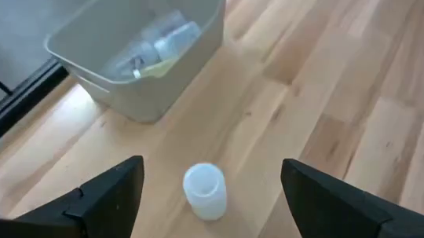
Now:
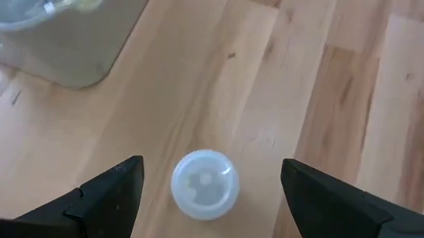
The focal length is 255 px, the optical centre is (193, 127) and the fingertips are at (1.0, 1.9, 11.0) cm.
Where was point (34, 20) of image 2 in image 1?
[128, 80]
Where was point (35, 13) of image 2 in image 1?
[128, 75]
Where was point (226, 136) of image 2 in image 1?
[233, 170]
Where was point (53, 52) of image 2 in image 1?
[134, 98]
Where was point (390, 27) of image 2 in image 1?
[377, 108]
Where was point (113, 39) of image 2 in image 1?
[170, 94]
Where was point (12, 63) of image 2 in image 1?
[108, 102]
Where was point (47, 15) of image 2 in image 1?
[136, 78]
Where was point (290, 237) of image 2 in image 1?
out of view
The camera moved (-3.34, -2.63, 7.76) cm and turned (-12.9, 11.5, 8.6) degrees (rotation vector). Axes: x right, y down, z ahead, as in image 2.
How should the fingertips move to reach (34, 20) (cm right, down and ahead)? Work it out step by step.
In image 1: (128, 80)
Lens distortion: small, but there's too little parallax to triangulate reliably
Estimated depth ≈ 11.9 cm
Right of the camera = (x − centre x) × depth ÷ focal length = (34 − 193) × 11.9 ÷ 255 = -7.4 cm
Down from the camera = (y − centre y) × depth ÷ focal length = (20 − 127) × 11.9 ÷ 255 = -5.0 cm
From the fingertips = (right, down, depth) − fingertips = (-7.4, -5.0, 11.9) − (1.0, 1.9, 11.0) = (-8.4, -6.9, 0.9) cm
Would closing now pinch that exact spot? no
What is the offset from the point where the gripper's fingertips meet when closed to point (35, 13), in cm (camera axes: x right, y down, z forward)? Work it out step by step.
In image 1: (128, 75)
Lens distortion: small, but there's too little parallax to triangulate reliably
Estimated depth ≈ 22.0 cm
Right of the camera ≈ -13.8 cm
Down from the camera ≈ -9.9 cm
From the fingertips = (right, down, depth) − fingertips = (-13.8, -9.9, 22.0) − (1.0, 1.9, 11.0) = (-14.8, -11.8, 11.0) cm
Would closing now pinch that exact spot? no
